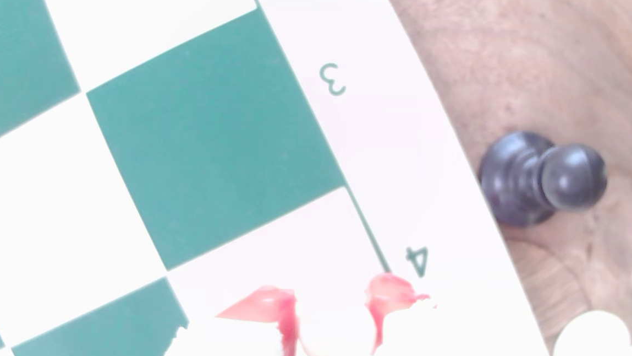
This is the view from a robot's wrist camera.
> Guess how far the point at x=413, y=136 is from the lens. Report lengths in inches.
About 5.0 in.
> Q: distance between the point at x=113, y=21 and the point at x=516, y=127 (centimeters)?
The distance is about 8.1 cm.
